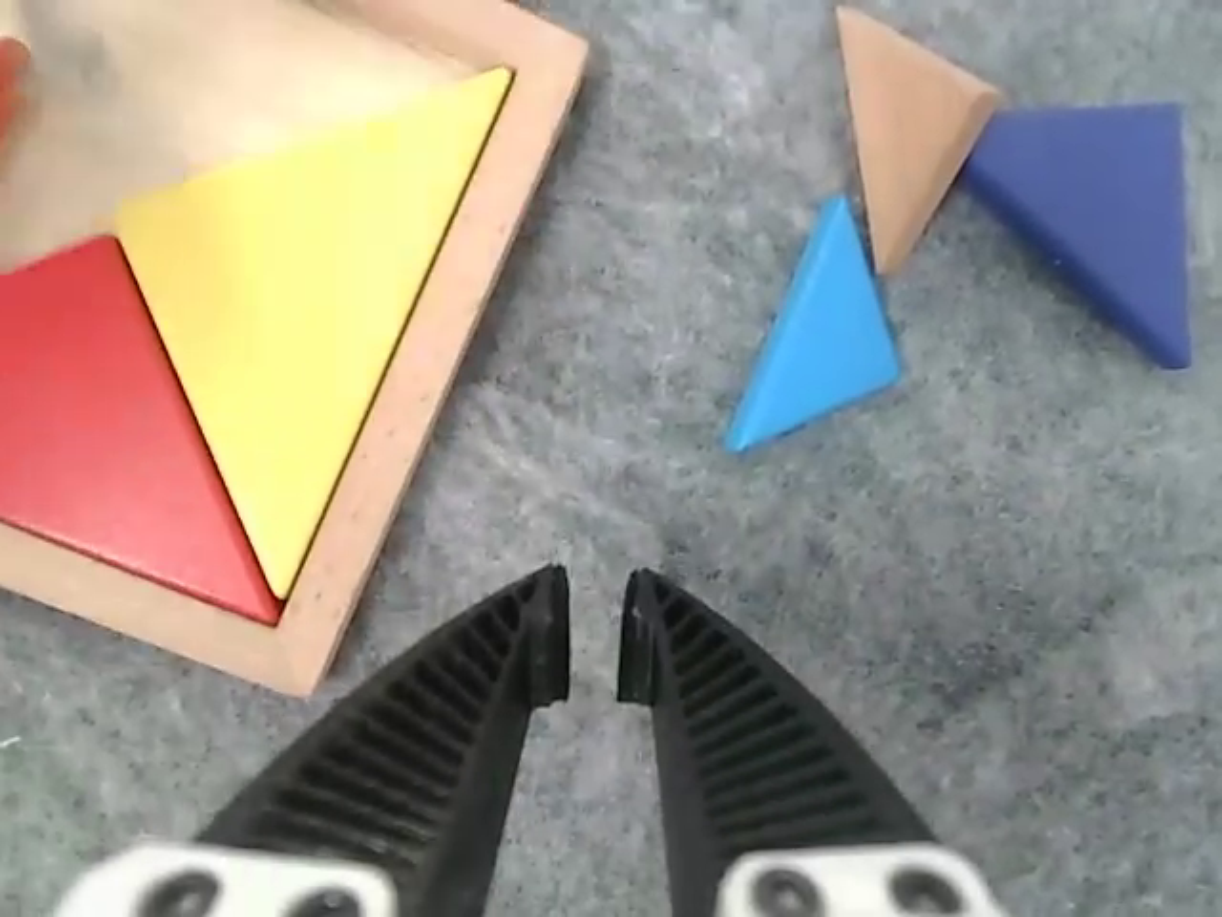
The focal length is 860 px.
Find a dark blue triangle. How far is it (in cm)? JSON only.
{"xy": [1098, 201], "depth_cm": 15.8}
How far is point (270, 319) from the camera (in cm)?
14.3
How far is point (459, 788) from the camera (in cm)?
8.7
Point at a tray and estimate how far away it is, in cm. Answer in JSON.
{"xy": [417, 388], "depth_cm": 14.6}
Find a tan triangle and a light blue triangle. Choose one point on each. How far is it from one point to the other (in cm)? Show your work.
Tan triangle: pixel (907, 125), depth ≈ 15.1 cm
Light blue triangle: pixel (821, 335), depth ≈ 15.2 cm
Gap across the image ≈ 3.9 cm
Depth gap = 15.2 - 15.1 = 0.1 cm
Straight-line distance = √(gap across the image² + depth gap²) = √(3.9² + 0.1²) = 3.9 cm
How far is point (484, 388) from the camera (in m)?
0.156
